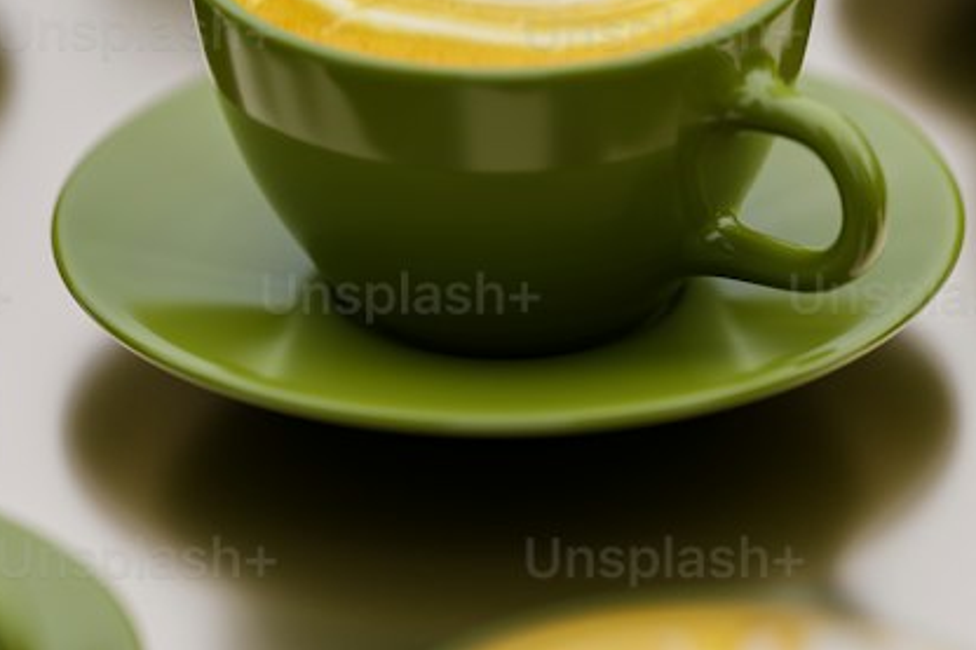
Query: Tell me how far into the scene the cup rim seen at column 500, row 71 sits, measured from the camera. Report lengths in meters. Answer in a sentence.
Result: I'd say 1.47m.
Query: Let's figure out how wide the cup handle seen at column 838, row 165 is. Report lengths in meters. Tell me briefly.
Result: 0.03m wide.
